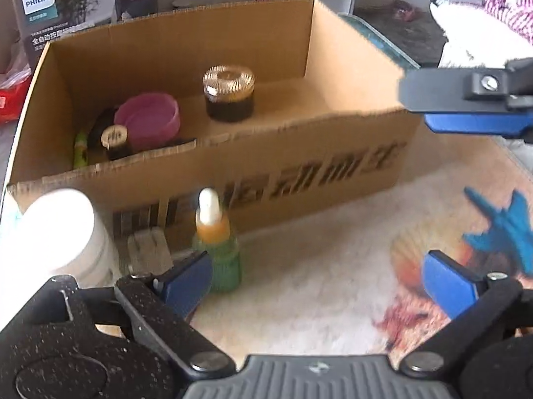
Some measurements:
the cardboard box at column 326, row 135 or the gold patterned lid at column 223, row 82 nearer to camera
the cardboard box
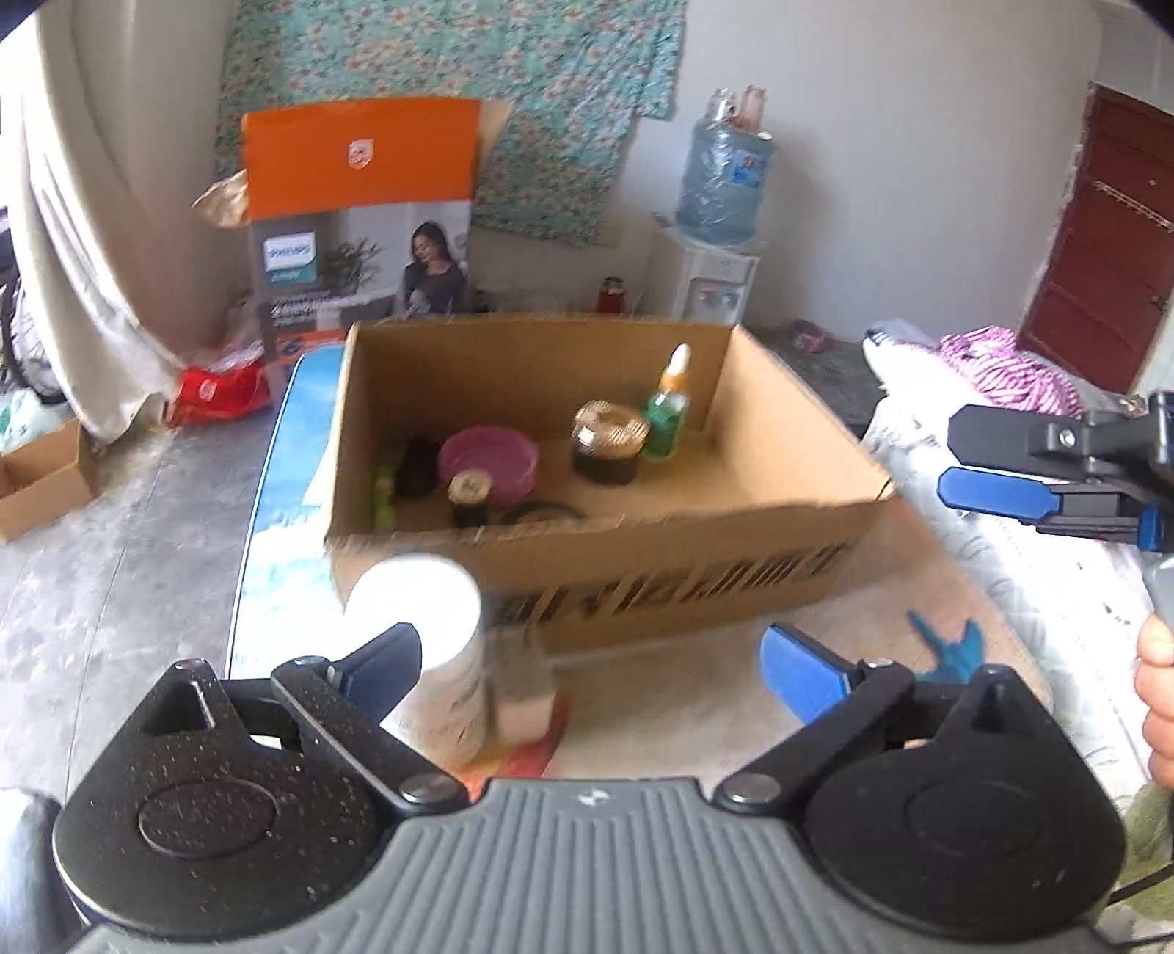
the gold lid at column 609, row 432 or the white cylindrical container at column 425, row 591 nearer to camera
the white cylindrical container
